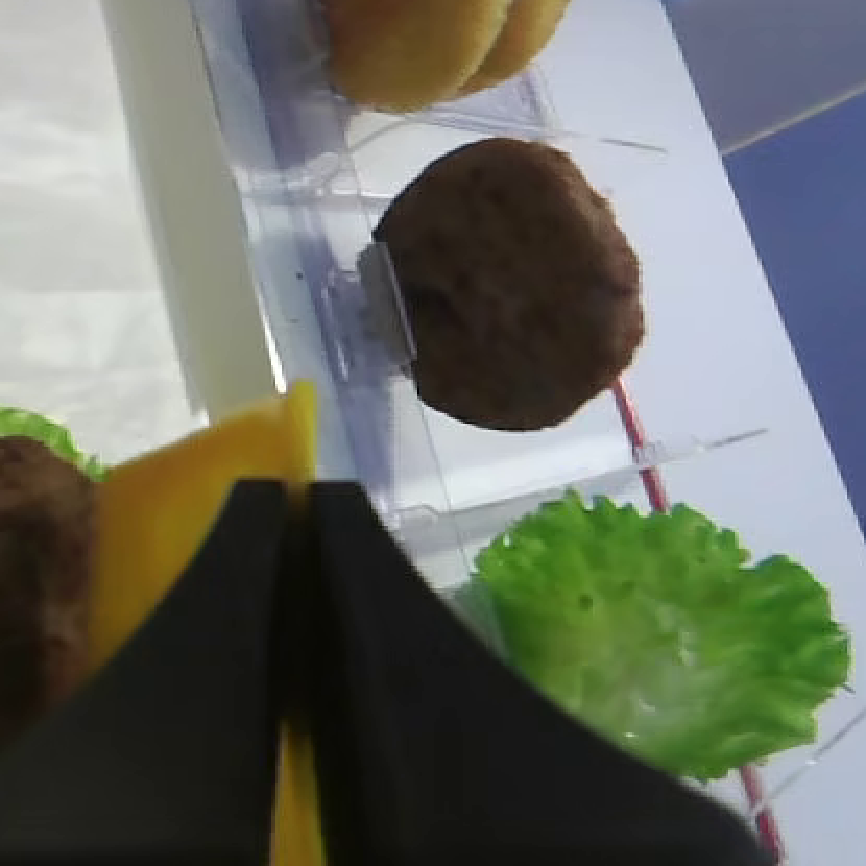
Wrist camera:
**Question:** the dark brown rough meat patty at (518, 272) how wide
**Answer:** around 7.4 cm

